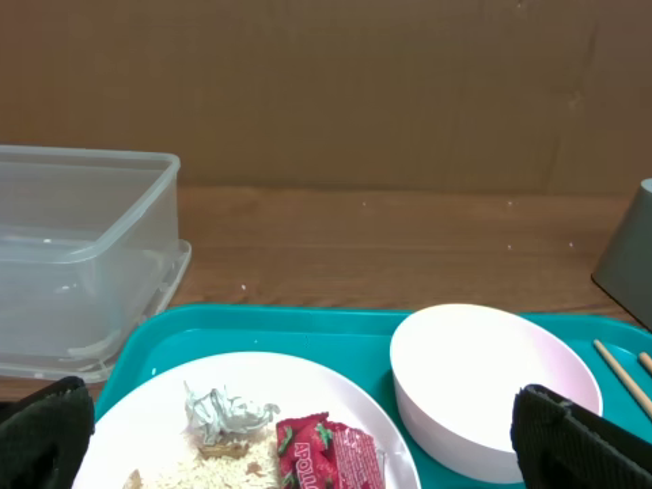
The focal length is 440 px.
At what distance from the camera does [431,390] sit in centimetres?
30.4

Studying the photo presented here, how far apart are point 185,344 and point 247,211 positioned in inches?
9.42

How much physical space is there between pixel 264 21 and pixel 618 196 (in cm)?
53.9

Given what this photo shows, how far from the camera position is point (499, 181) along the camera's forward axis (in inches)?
24.61

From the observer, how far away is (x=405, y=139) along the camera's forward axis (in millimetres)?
589

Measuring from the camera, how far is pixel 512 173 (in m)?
0.619

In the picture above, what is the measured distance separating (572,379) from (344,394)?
13.9cm

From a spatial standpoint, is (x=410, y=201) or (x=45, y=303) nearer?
(x=45, y=303)

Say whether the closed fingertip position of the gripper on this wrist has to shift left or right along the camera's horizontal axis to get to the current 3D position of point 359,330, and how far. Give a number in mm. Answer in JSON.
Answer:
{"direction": "right", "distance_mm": 32}

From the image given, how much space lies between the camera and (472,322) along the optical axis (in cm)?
31.7

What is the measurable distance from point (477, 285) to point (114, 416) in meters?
0.329

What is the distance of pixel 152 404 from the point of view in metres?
0.273

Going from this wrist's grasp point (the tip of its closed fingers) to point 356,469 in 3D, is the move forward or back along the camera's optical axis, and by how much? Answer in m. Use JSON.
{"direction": "forward", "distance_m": 0.122}

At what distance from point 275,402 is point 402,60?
43.2 cm

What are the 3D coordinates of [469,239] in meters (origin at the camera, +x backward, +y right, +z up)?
(-0.509, 0.162, 0.005)

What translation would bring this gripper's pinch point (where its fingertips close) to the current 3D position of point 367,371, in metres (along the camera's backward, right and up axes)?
(-0.229, 0.036, -0.059)

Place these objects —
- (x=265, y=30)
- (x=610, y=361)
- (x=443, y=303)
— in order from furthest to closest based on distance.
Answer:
(x=265, y=30) > (x=443, y=303) > (x=610, y=361)

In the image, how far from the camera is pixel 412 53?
53.7cm

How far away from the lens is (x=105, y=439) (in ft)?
0.810

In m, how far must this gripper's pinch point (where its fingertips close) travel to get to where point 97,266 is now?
0.215

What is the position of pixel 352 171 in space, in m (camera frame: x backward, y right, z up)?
(-0.610, 0.036, 0.100)

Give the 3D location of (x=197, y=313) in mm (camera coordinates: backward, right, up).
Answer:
(-351, -104, -55)

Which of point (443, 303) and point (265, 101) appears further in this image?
point (265, 101)

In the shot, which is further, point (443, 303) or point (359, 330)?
point (443, 303)

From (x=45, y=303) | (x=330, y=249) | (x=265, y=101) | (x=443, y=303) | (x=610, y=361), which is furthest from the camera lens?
(x=265, y=101)

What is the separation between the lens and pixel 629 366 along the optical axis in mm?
342

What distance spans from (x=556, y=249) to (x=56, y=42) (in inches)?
24.91
